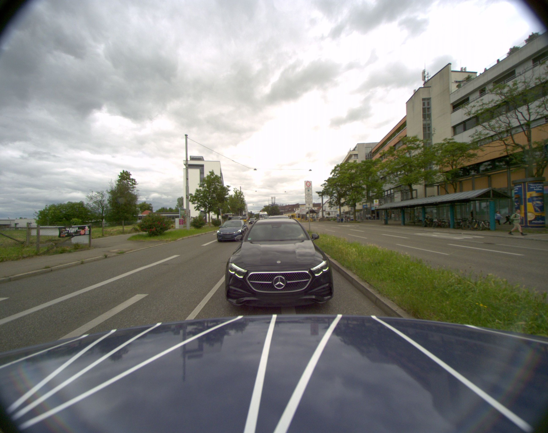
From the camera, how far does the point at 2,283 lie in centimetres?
524

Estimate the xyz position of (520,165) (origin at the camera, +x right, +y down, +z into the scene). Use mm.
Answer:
(25294, -5443, 19804)

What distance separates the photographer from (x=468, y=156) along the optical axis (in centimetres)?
2237

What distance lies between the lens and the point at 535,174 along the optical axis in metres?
16.8

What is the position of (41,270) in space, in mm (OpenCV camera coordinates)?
(-7851, 1752, 6477)

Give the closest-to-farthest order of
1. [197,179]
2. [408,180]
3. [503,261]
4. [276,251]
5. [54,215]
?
[276,251]
[503,261]
[408,180]
[54,215]
[197,179]

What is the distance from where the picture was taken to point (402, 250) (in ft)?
30.8

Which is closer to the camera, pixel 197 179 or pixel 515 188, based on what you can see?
pixel 515 188

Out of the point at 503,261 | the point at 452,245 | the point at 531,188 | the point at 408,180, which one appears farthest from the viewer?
the point at 408,180

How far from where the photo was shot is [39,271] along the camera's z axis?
21.1 ft

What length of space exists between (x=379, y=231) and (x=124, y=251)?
21899mm

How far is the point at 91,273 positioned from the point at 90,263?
1.71m

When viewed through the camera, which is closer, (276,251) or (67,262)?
(276,251)

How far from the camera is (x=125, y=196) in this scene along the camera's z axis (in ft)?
151

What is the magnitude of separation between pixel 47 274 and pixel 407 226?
103 feet

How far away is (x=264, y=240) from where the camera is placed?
5.58m

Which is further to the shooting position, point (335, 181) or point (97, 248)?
point (335, 181)

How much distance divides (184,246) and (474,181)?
36.4m

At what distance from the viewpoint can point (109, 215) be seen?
44.4 meters

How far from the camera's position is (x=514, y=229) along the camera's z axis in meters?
13.7

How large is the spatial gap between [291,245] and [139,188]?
2521 inches

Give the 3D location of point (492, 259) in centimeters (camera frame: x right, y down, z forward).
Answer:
(849, 159, 753)

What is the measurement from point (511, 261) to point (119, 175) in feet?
222
